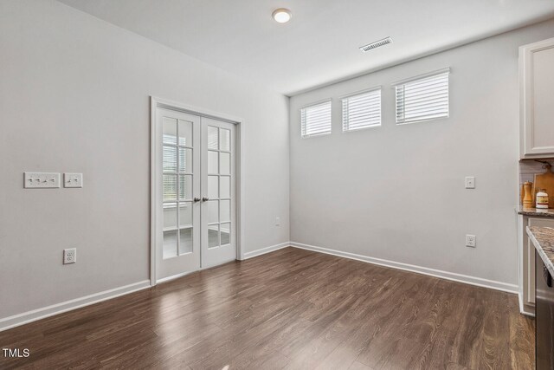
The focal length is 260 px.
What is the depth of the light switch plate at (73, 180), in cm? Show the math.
Edges: (63, 180), (83, 180)
Actual span ≈ 18.1 cm
Span in pixels = 83 − 63 = 20 px
Distance from the camera = focal length × actual span / span in pixels = 260 × 18.1 / 20 = 235.3 cm
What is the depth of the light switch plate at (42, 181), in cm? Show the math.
Edges: (23, 180), (60, 180)
Actual span ≈ 31.4 cm
Span in pixels = 60 − 23 = 37 px
Distance from the camera = focal length × actual span / span in pixels = 260 × 31.4 / 37 = 220.6 cm
